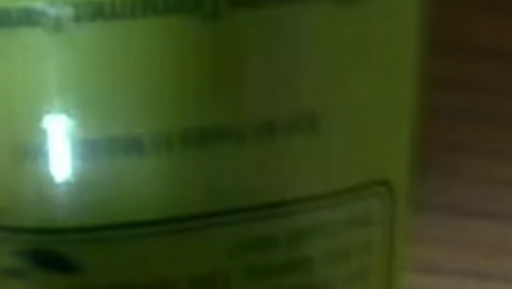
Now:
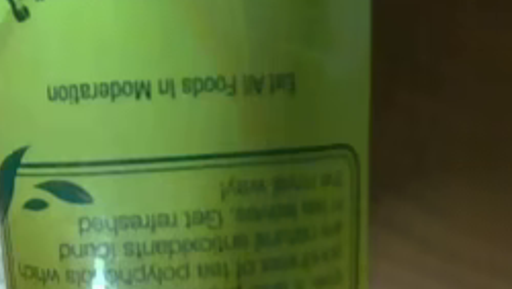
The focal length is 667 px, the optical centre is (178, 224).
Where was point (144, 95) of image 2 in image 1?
moved
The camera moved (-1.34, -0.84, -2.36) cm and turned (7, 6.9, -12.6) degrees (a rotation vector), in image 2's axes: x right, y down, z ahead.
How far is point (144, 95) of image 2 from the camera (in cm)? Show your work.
In image 1: it moved, so can't triangulate
Depth by eye ≈ 5.5 cm
